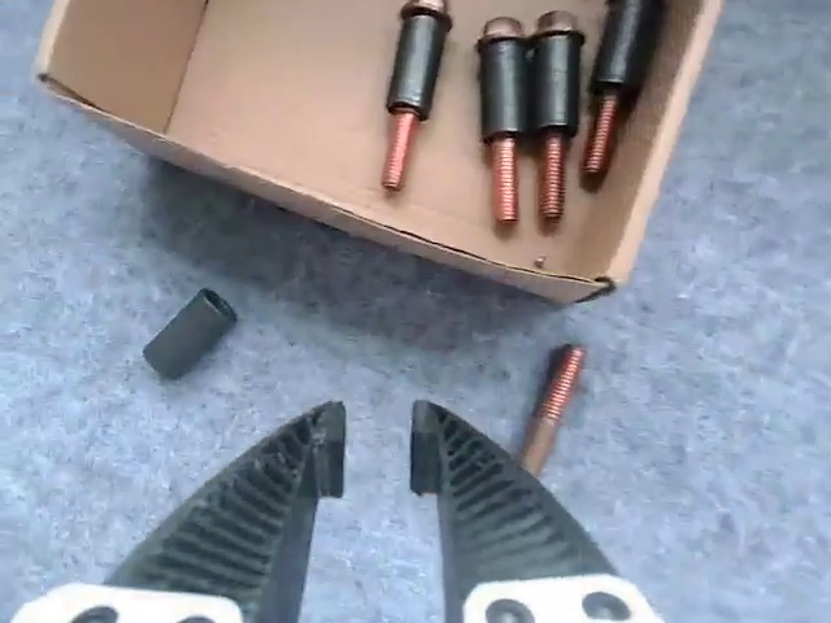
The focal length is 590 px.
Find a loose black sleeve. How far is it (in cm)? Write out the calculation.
Position in the image: (190, 332)
Opposite edges: (155, 371), (225, 301)
Size in the image = sqrt((225 - 155)^2 + (371 - 301)^2) = 99 px
Physical size ≈ 3.8 cm
Depth = focal length * physical size / size in the image = 590 * 3.8 / 99 = 22.6 cm
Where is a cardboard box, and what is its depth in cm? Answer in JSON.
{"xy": [130, 57], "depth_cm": 21.7}
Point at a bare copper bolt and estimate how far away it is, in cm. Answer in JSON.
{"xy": [557, 395], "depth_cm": 21.5}
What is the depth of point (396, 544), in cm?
22.7
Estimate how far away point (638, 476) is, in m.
0.216
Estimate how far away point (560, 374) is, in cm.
21.6
